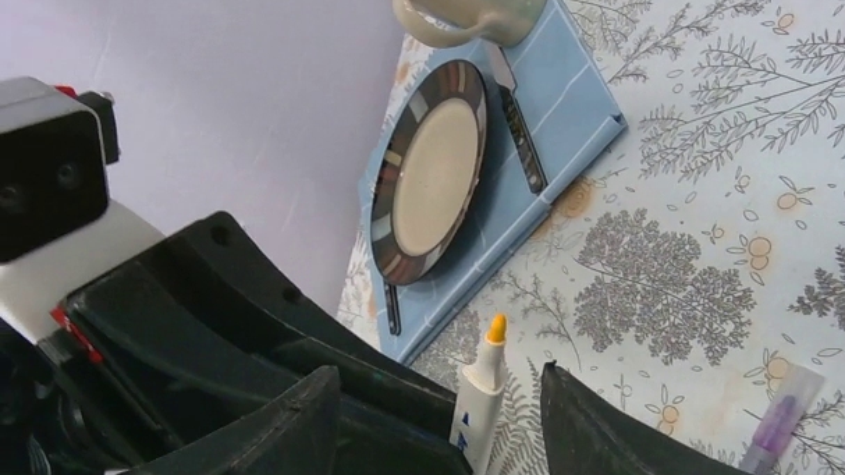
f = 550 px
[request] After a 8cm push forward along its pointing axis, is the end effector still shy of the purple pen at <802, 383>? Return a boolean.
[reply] false
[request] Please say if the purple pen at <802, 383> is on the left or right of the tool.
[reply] For alignment with the purple pen at <802, 383>, the direction of travel is right.
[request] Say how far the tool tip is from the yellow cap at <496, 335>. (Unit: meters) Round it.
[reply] Measured from the fingertips, the yellow cap at <496, 335> is 0.02m away.
